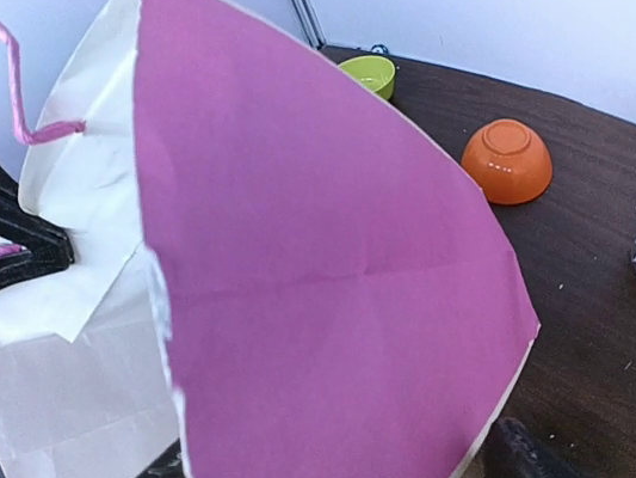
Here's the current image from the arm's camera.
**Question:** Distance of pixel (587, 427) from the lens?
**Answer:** The camera sees pixel (587, 427) at a depth of 27.9 cm.

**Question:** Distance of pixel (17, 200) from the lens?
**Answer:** The camera sees pixel (17, 200) at a depth of 12.3 cm.

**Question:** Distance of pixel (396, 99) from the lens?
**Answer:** The camera sees pixel (396, 99) at a depth of 60.1 cm.

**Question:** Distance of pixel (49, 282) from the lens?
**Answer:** The camera sees pixel (49, 282) at a depth of 14.2 cm.

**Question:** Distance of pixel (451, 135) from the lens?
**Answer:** The camera sees pixel (451, 135) at a depth of 52.0 cm.

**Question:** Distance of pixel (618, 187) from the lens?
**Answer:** The camera sees pixel (618, 187) at a depth of 38.9 cm.

